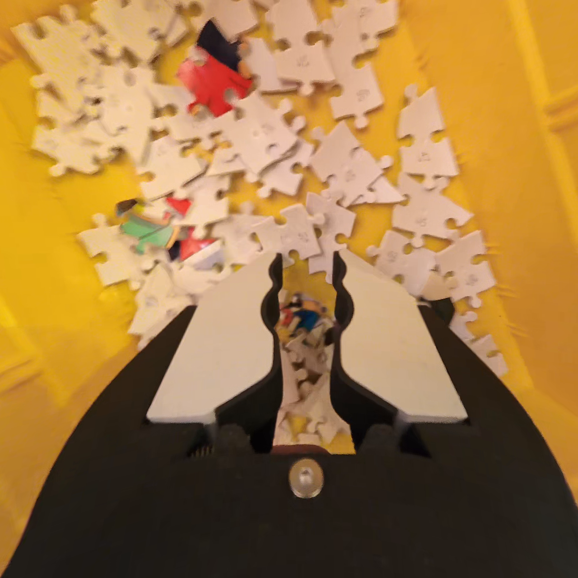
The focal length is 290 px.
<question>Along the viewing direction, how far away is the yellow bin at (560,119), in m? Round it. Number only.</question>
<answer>0.08</answer>
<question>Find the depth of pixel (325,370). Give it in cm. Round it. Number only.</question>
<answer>16</answer>
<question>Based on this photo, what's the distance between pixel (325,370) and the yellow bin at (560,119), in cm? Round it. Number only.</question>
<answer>14</answer>
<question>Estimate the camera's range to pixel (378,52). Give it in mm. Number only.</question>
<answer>124</answer>
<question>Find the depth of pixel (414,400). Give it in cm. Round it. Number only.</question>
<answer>6</answer>
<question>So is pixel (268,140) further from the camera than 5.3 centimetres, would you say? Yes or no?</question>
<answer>yes</answer>
